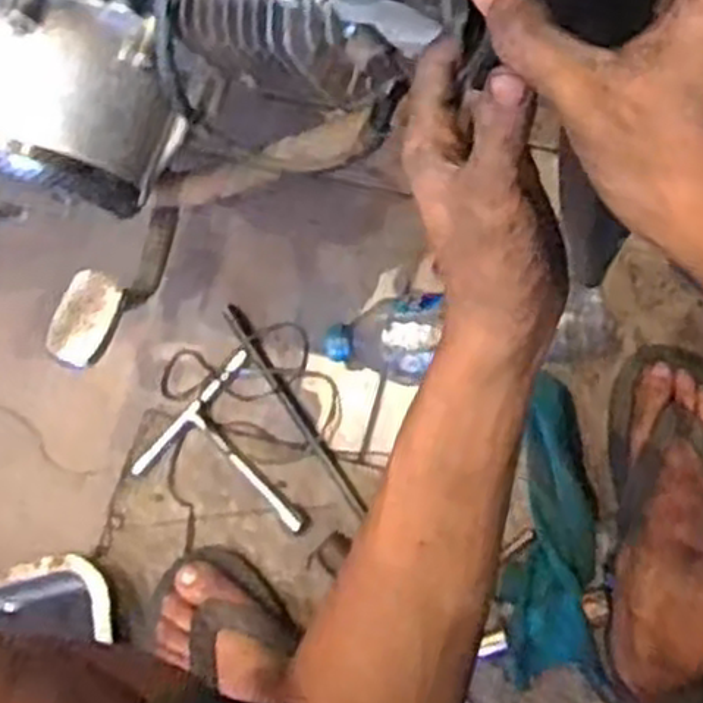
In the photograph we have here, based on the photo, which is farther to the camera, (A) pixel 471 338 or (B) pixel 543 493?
(B) pixel 543 493

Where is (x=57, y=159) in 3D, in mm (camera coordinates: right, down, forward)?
(-171, -116, 610)

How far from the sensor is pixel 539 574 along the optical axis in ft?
2.708

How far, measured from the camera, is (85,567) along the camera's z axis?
90.0 cm

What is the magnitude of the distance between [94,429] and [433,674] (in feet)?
1.839

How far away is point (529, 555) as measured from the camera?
830mm

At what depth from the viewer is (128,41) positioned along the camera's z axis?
0.588 m

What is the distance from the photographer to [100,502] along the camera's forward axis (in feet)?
3.194

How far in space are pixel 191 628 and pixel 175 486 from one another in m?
0.124

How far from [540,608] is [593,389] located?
6.99 inches

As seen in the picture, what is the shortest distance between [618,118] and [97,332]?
17.20 inches

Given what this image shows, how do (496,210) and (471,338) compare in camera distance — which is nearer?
(496,210)

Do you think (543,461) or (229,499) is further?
(229,499)

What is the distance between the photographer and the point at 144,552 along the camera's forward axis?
927mm

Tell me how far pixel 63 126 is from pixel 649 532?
0.484 m

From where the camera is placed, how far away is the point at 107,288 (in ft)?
2.162

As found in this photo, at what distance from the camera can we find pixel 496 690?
83.9 centimetres

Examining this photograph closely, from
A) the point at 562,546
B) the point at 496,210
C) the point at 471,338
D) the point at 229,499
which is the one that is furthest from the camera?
the point at 229,499

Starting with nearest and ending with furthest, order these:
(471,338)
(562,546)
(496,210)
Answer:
(496,210) < (471,338) < (562,546)

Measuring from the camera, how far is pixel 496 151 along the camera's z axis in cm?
37.1

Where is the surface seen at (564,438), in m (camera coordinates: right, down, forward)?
(0.175, 0.068, 0.824)

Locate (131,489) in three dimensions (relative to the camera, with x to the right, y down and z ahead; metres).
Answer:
(-0.185, 0.111, 0.948)

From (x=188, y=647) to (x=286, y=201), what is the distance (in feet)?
1.253
